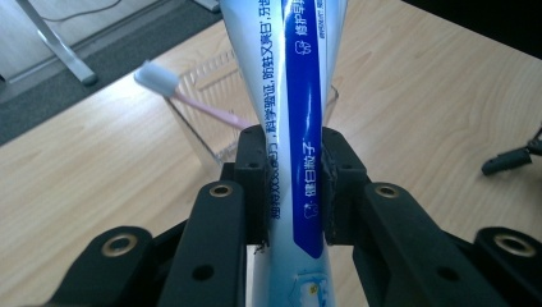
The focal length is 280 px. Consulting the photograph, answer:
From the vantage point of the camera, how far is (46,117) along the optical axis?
3.564 feet

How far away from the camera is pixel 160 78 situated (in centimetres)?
19.4

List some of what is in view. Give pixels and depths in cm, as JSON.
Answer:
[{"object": "pink toothbrush", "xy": [207, 109], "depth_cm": 22.3}]

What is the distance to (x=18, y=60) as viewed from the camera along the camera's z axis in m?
1.242

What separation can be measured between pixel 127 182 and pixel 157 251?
0.259 meters

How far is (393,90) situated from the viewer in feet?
1.181

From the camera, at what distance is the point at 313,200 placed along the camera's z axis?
8.9 cm

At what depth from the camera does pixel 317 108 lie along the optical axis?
91 mm

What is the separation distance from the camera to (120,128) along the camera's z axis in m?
0.330

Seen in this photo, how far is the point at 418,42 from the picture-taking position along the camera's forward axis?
41.0 cm

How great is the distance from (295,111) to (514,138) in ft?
1.178

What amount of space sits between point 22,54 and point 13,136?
480 mm

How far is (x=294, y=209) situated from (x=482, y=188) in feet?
0.961

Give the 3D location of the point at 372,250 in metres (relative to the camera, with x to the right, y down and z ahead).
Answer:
(0.027, 0.025, 0.073)

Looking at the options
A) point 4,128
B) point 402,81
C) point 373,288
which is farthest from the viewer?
point 4,128

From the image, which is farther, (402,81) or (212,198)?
(402,81)

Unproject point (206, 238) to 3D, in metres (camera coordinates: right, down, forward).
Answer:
(-0.014, 0.018, 0.059)
